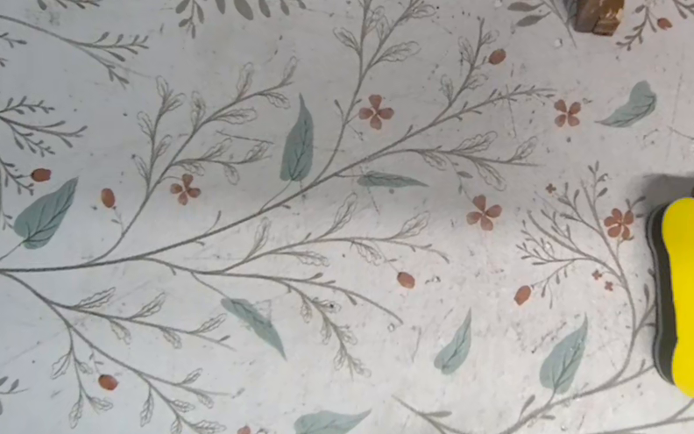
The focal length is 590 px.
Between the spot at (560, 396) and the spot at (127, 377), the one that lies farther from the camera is the spot at (127, 377).
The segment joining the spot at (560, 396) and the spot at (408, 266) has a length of 80 mm.
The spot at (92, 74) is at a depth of 283 mm.
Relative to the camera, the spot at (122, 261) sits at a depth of 274 mm.
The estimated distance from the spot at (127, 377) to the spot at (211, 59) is 130 mm.
